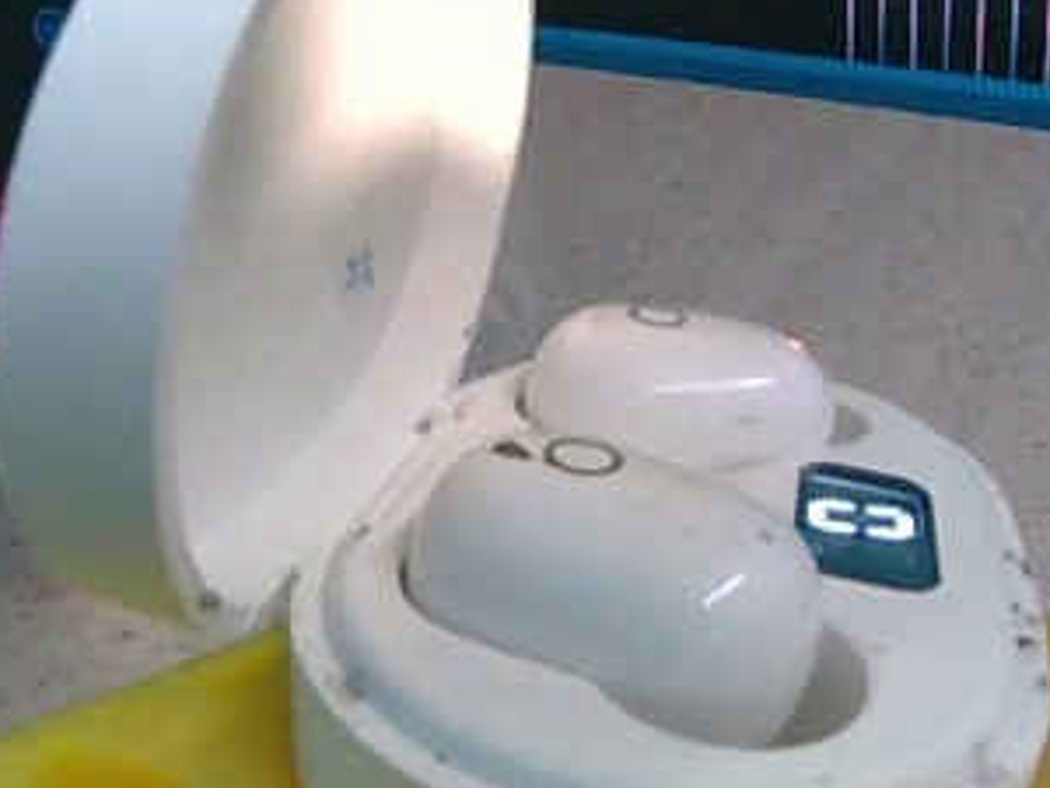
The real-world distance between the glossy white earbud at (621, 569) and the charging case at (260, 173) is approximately 0.031 meters.
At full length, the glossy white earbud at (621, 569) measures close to 0.020 meters.
